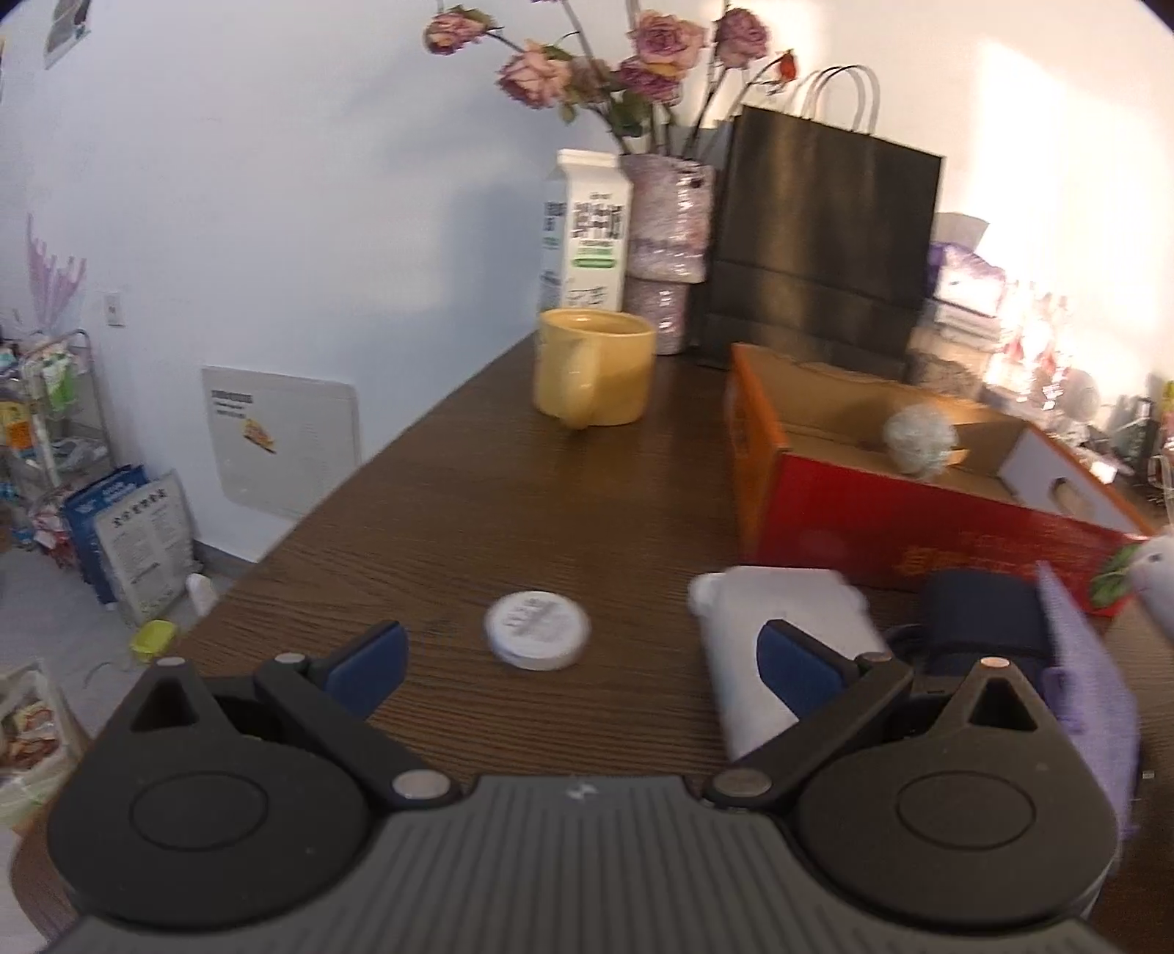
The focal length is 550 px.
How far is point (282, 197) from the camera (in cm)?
75.2
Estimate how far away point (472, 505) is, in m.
0.32
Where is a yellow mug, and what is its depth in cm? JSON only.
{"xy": [593, 376], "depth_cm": 37.4}
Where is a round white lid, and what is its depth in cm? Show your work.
Position in the image: (538, 630)
Endpoints: (484, 631), (590, 631)
Size in the image = 590 - 484 = 106 px
Physical size ≈ 4.4 cm
Depth = focal length · physical size / size in the image = 550 · 4.4 / 106 = 22.8 cm
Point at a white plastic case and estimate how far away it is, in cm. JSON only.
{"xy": [731, 636], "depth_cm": 19.0}
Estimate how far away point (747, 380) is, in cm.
35.3
